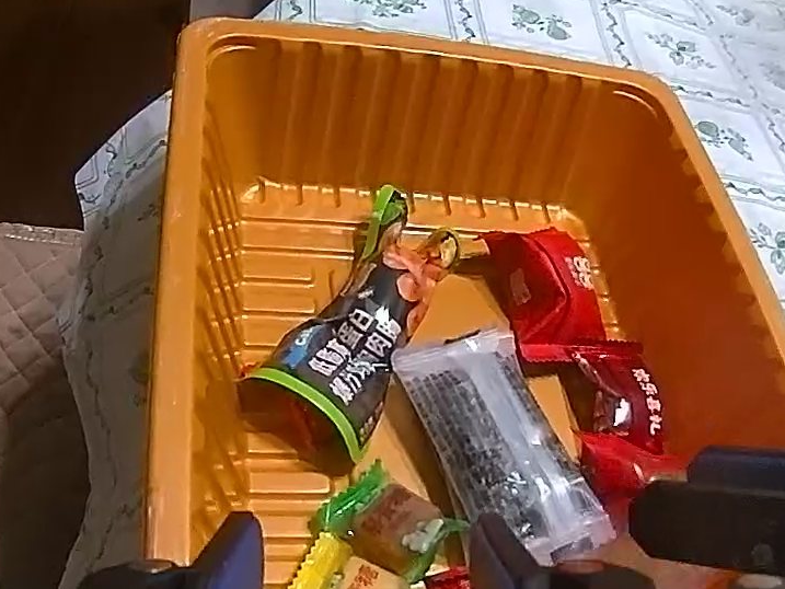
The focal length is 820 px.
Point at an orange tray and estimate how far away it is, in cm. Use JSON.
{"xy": [290, 120], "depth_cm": 32.3}
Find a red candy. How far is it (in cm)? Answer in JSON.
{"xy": [545, 288], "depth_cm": 30.9}
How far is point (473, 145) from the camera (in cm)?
34.3
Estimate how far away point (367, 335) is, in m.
0.279
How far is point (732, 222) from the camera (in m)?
0.293
